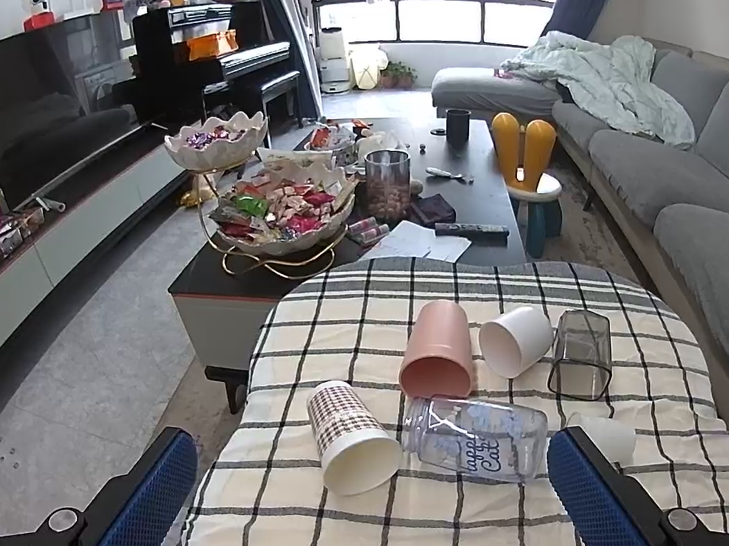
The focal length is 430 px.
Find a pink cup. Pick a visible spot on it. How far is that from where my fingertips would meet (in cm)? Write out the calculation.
Where the fingertips would meet: pixel (371, 420), depth: about 13.1 cm
Pink cup: pixel (436, 366), depth: about 41.0 cm
Forward = object depth - fingertip depth = 41.0 - 13.1 = 27.9 cm
Right of the fingertips: about 6.3 cm
Down from the fingertips: about 2.0 cm
Straight-line distance = sqrt(forward^2 + right^2 + down^2) = sqrt(27.9^2 + 6.3^2 + 2.0^2) = 28.7 cm
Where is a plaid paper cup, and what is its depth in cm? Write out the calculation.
Pixel: (359, 457)
Opposite edges: (316, 444), (382, 428)
Apparent size = sqrt((382 - 316)^2 + (444 - 428)^2) = 68 px
True size: about 5.8 cm
Depth = focal length * true size / apparent size = 430 * 5.8 / 68 = 36.7 cm
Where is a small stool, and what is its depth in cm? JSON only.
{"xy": [544, 210], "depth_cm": 145.2}
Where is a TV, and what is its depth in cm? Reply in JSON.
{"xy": [48, 113], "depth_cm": 134.8}
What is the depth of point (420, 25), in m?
3.91
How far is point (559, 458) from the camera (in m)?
0.10
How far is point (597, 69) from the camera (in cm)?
194.0
